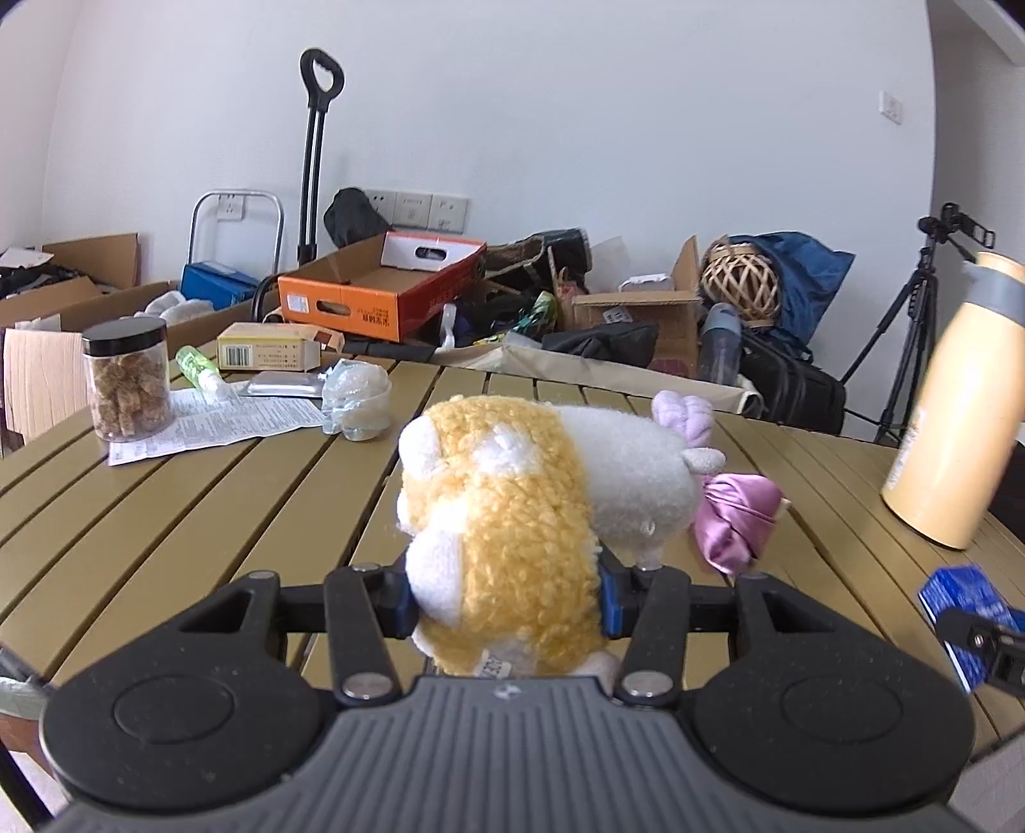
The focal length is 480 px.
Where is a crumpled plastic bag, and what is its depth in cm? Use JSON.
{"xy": [356, 401], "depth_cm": 37.1}
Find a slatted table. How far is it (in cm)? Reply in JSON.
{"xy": [193, 513], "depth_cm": 25.9}
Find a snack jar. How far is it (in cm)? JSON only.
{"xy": [129, 382], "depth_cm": 30.8}
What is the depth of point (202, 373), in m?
0.42
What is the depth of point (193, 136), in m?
0.92
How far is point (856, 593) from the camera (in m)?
0.28
